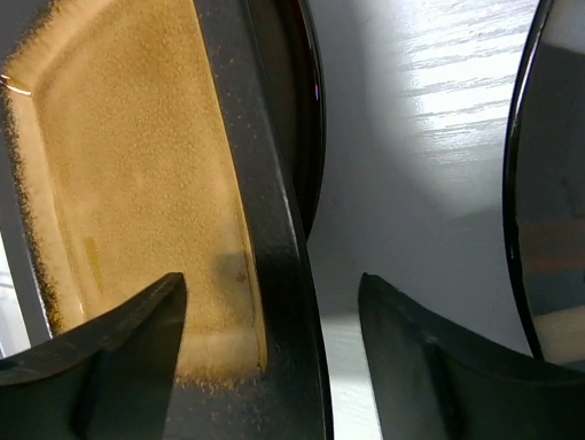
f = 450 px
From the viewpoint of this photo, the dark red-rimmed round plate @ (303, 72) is 5.4 in away.
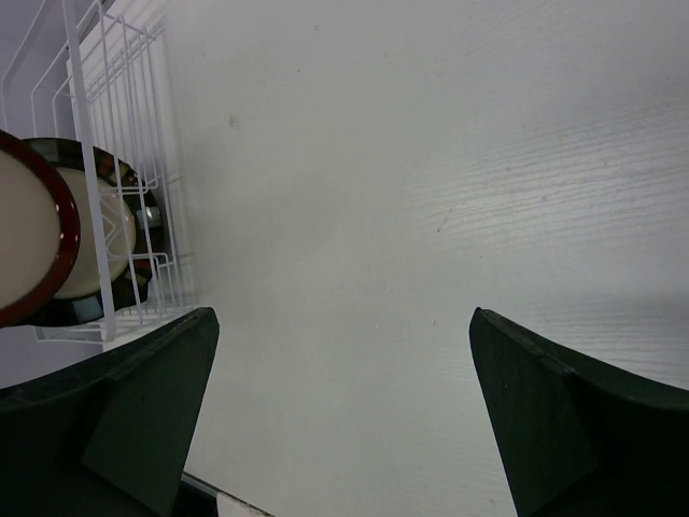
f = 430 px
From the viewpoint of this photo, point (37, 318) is 19.3 in away.
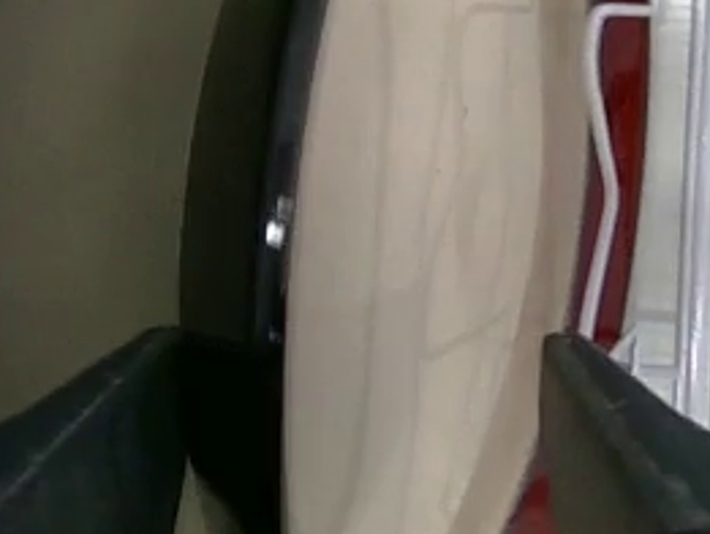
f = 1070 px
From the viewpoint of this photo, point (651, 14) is 11.2 in away.
